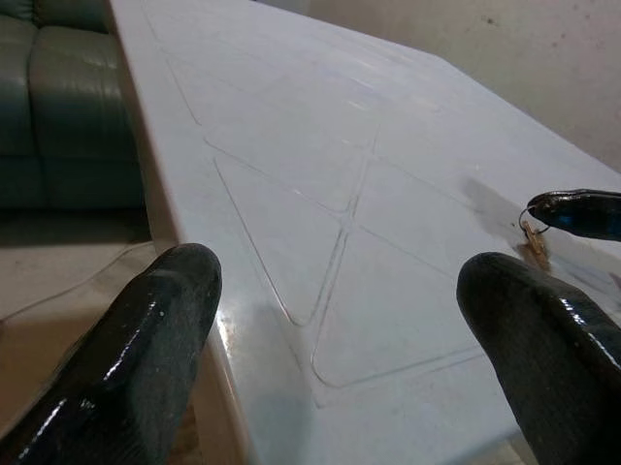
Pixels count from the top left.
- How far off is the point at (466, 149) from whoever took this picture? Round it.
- 46 cm
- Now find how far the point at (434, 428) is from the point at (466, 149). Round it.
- 37 cm
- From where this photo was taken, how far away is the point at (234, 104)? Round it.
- 33 cm
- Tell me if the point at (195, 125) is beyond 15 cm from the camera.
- Yes
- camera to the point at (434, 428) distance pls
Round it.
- 15 cm
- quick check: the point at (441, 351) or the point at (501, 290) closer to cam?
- The point at (501, 290)
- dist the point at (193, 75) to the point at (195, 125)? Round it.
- 10 cm
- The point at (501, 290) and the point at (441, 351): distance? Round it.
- 11 cm
